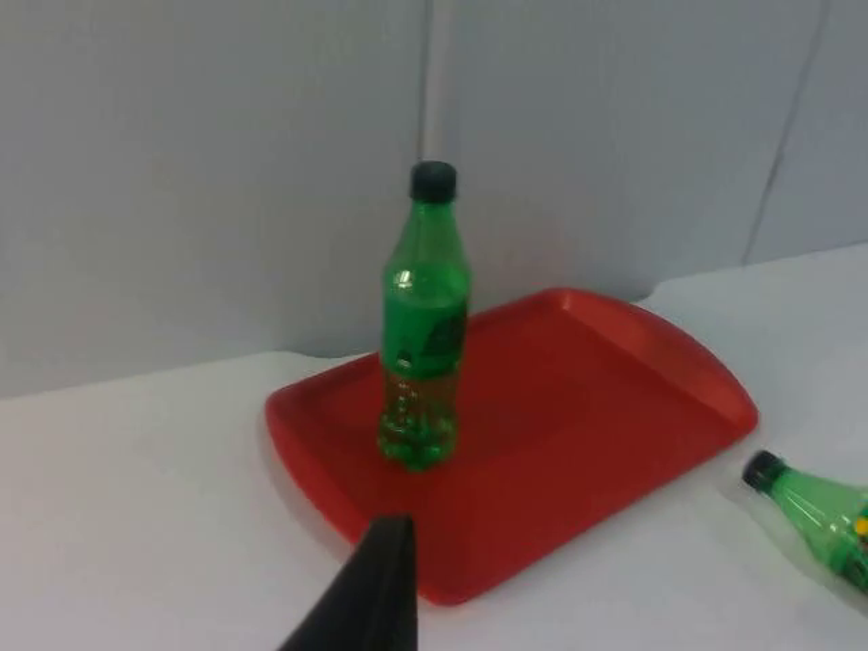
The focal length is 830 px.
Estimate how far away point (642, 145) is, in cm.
78.3
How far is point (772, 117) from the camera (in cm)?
82.6
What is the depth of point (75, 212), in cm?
61.2
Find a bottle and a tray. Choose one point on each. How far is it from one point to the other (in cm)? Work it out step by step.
Bottle: pixel (426, 274), depth ≈ 53.9 cm
Tray: pixel (592, 400), depth ≈ 72.2 cm
Difference across the image ≈ 17.0 cm
Depth difference = 72.2 − 53.9 = 18.3 cm
Straight-line distance = √(difference across the image² + depth difference²) = √(17.0² + 18.3²) = 25.0 cm
